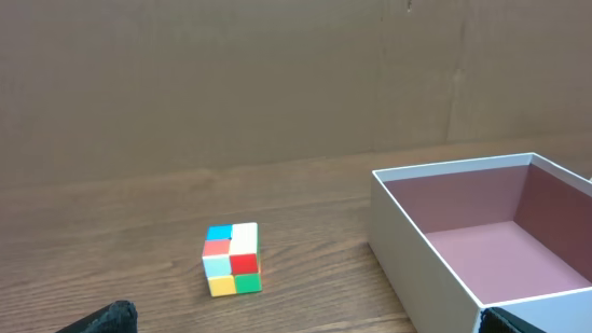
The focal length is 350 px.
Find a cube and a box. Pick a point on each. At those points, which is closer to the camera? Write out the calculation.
Cube: pixel (230, 248), depth: about 32.2 cm
Box: pixel (498, 233), depth: about 41.1 cm
Comparison: 32.2 < 41.1
Closer to the camera: cube
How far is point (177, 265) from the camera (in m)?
0.382
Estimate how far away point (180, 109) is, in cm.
54.6
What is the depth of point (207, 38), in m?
0.506
